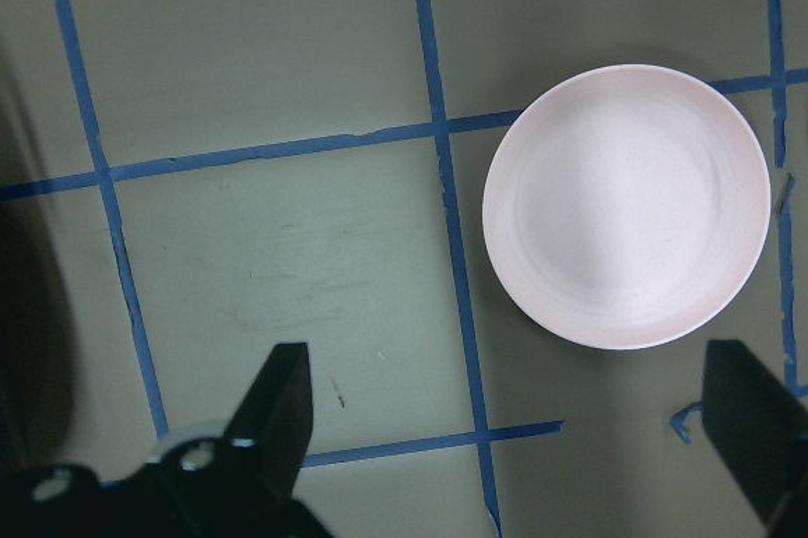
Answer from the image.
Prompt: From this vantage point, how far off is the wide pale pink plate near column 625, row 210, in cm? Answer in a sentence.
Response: The picture puts the wide pale pink plate near column 625, row 210 at a depth of 47.1 cm.

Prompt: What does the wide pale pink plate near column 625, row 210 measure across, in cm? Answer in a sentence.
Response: The wide pale pink plate near column 625, row 210 is roughly 19.7 cm across.

